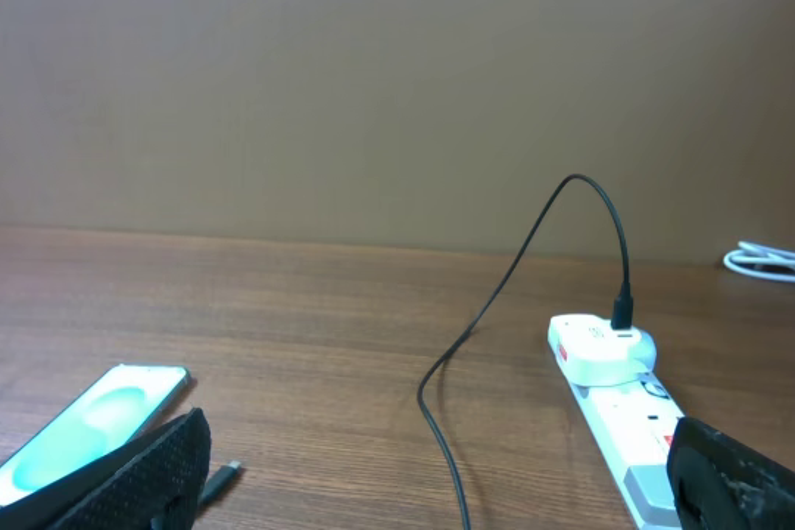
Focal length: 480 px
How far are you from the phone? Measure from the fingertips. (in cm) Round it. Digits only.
36

